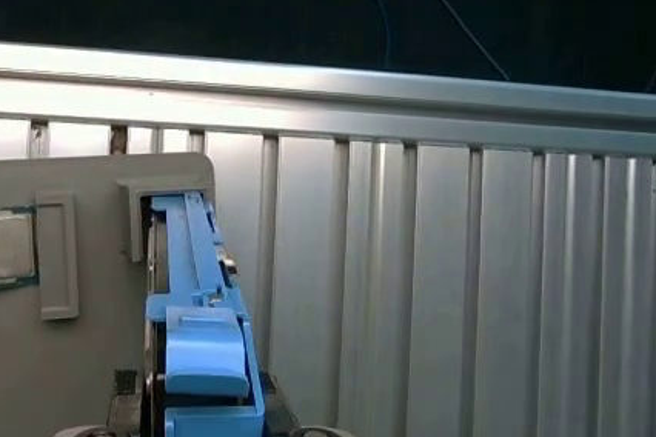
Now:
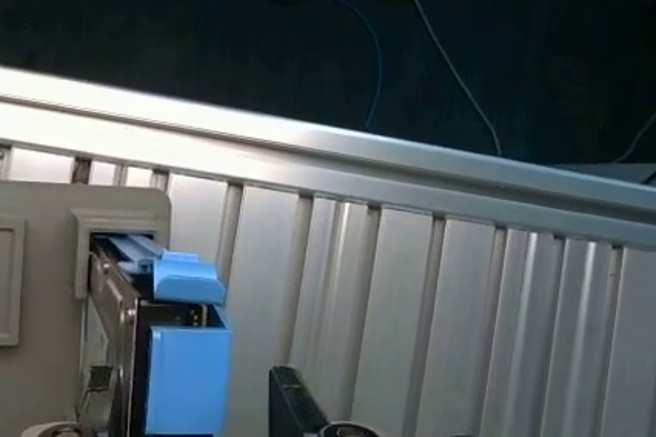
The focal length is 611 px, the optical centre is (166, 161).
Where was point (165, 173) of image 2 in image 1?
[201, 133]
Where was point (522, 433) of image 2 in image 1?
[582, 360]
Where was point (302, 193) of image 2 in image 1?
[337, 138]
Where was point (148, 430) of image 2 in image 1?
moved
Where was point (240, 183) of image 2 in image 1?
[275, 135]
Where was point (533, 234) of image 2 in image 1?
[571, 156]
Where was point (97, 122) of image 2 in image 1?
[129, 90]
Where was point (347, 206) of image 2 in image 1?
[383, 147]
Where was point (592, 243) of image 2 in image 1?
[632, 160]
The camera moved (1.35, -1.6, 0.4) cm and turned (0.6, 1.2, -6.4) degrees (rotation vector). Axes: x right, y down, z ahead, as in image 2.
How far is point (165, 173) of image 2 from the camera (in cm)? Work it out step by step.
Same point in image 1: (201, 133)
Lens distortion: small
Corrected for the turn = (201, 133) rotated by (-0.6, -1.2, 6.4) degrees = (191, 143)
Parallax in y = 143 - 173 = -30 px
Pixels from centre = 143 - 161 = -18 px
Depth = (focal length * move down - pixels from centre * move ahead) / parallax = (611 * (-1.6) - (-18) * 0.4) / (-30) = (-977.6 - (-7.2)) / (-30) = -970.4 / (-30) = 32.3 cm
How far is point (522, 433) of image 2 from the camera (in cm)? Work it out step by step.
Same point in image 1: (582, 360)
Lens distortion: too large to triangulate
Estimated depth ≈ 34.9 cm
